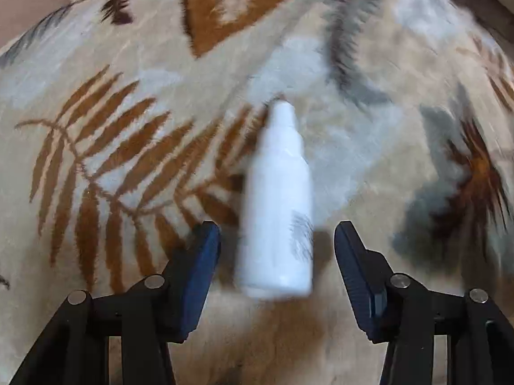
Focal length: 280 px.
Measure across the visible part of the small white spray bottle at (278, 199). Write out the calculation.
Physical size ~ 2.9 cm
Endpoints: (241, 197), (313, 201)
Size in the image = sqrt((313 - 241)**2 + (201 - 197)**2) = 72 px
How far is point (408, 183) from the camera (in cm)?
14.9
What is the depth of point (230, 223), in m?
0.124
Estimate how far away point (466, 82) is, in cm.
19.4
